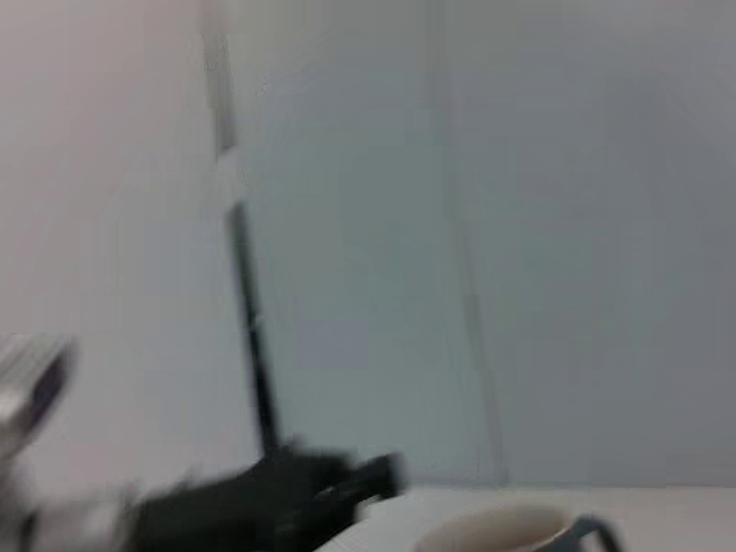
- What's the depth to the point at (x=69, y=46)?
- Depth: 89.1 cm.
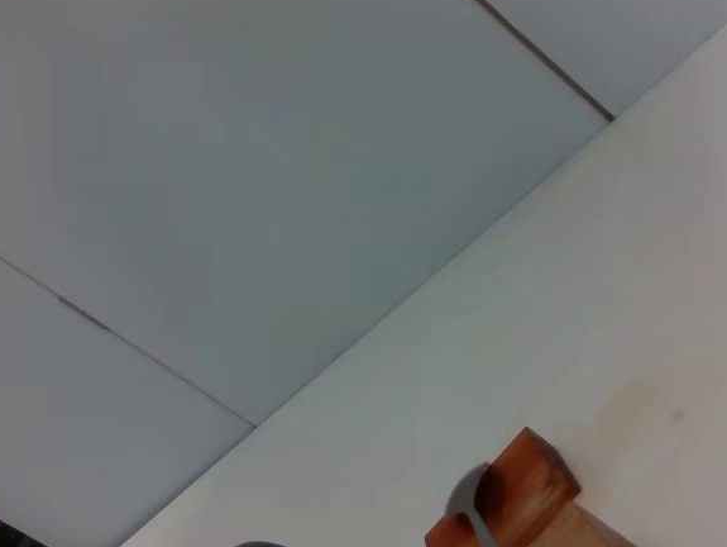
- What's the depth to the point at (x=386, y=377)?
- Depth: 50.0 cm.
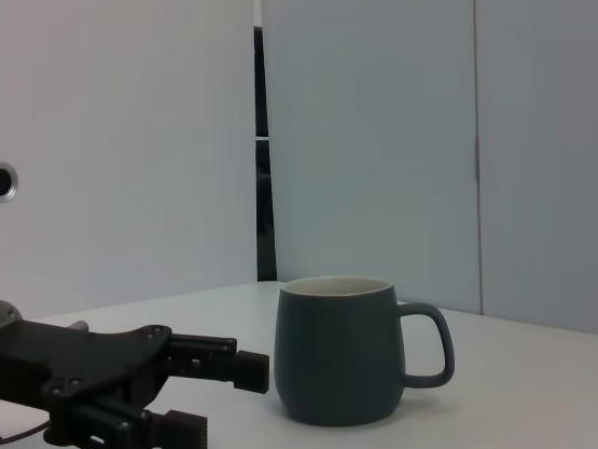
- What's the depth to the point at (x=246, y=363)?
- Depth: 37.5 cm.
